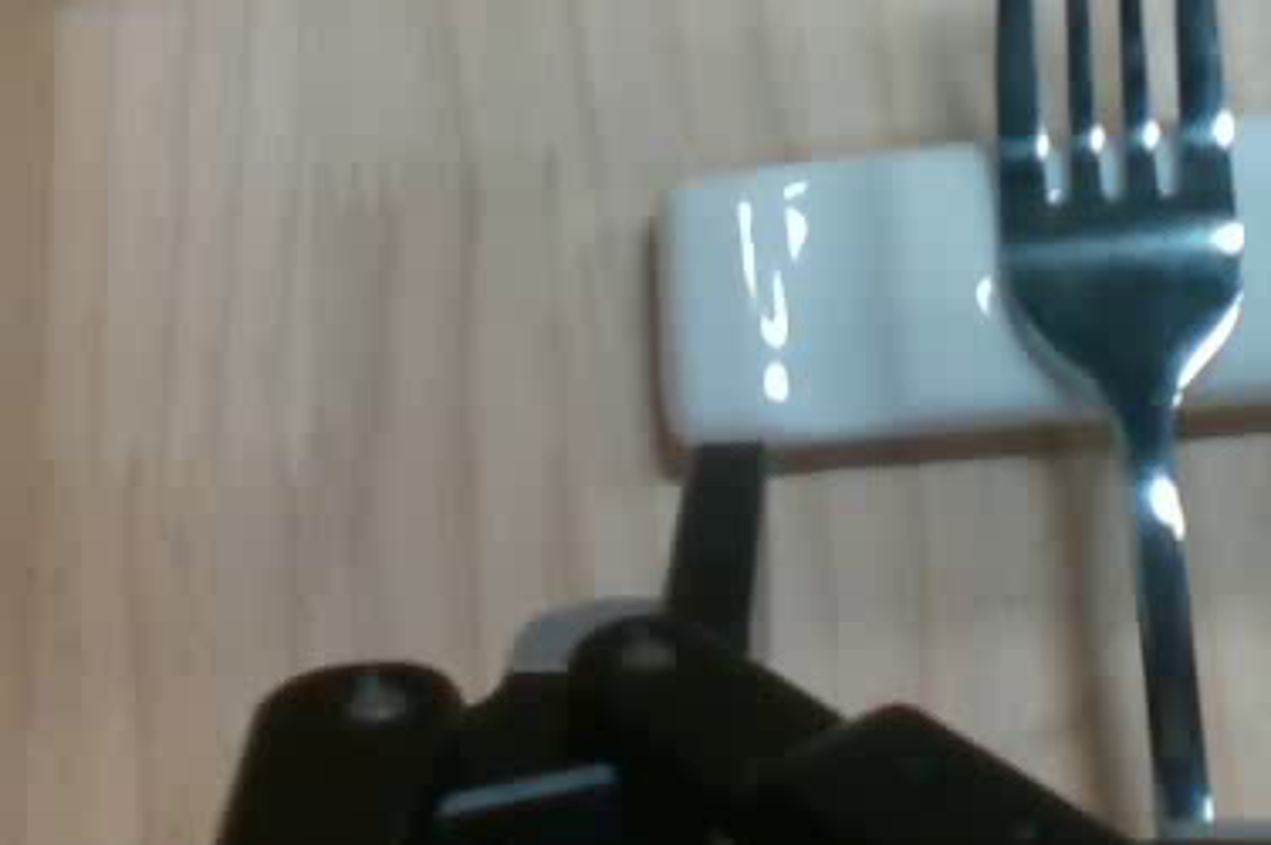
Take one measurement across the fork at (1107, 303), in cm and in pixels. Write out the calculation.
Physical span ≈ 2.5 cm
Edges: (1014, 311), (1237, 294)
Span in pixels = √((1237 − 1014)² + (311 − 294)²) = 224 px
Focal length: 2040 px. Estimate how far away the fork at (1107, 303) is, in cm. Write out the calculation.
Distance = focal length × physical span / span in pixels = 2040 × 2.5 / 224 = 22.8 cm
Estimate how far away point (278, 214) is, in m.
0.261
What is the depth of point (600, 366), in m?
0.251
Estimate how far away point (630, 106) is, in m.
0.261
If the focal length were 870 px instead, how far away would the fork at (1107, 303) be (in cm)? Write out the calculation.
Distance = focal length × physical span / span in pixels = 870 × 2.5 / 224 = 9.7 cm
